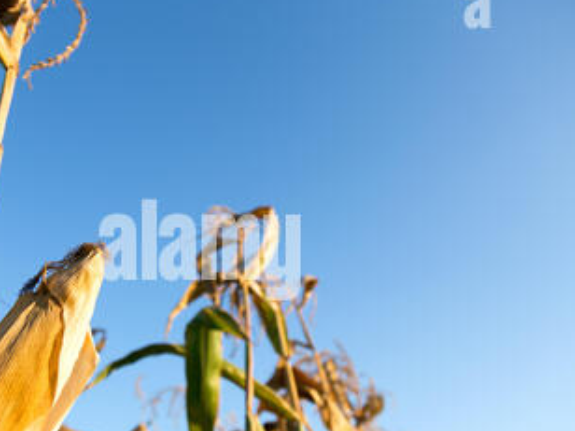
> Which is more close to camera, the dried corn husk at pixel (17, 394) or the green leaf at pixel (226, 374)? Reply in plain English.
I'd say the dried corn husk.
